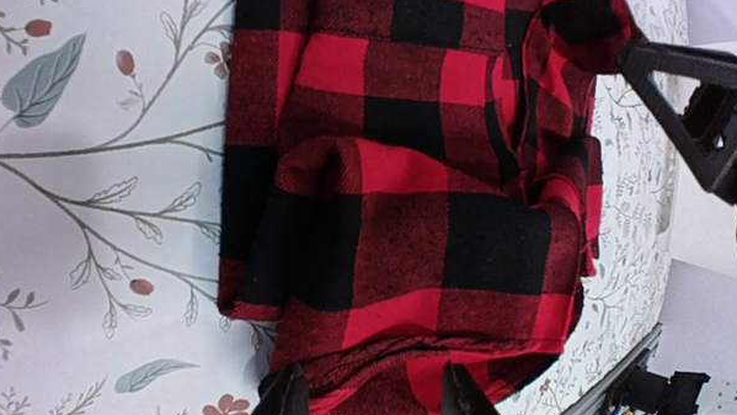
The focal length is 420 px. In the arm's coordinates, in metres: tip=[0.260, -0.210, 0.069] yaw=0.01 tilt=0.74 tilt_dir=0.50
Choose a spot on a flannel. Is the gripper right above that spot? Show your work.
Flannel: pixel (411, 190)
Spot straight below the gripper: (288, 316)
Offset right in the picture ≈ 0.045 m
Offset up in the picture ≈ 0.039 m
Picture right, in the arm's axes = (cos(yaw), sin(yaw)) = (cos(0.01), sin(0.01)) = (1.000, 0.010)
Picture up, in the arm's axes = (-sin(yaw), cos(yaw)) = (-0.010, 1.000)
Move = offset right × picture right + offset up × picture up = 0.045 × (1.000, 0.010) + 0.039 × (-0.010, 1.000) = (0.045, 0.039) m
New position = tip + move = (0.260, -0.210) + (0.045, 0.039) = (0.305, -0.171) m
Distance to move = √(0.045² + 0.039²) = 0.060 m
Lined up (within 0.02 m)? 0.060 ≥ 0.02, so no
